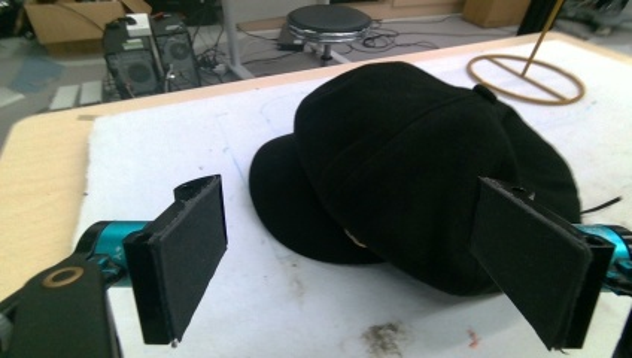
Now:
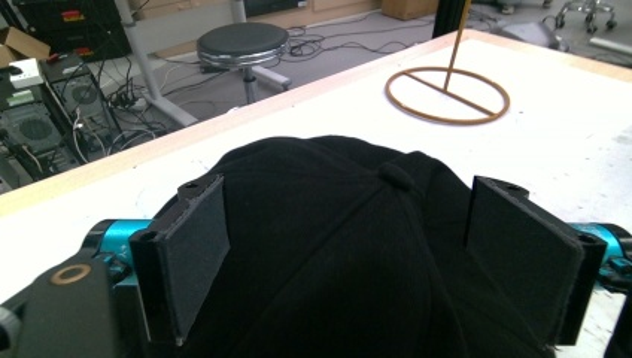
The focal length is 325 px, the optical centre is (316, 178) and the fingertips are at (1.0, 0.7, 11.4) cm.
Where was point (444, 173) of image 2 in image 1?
[515, 119]
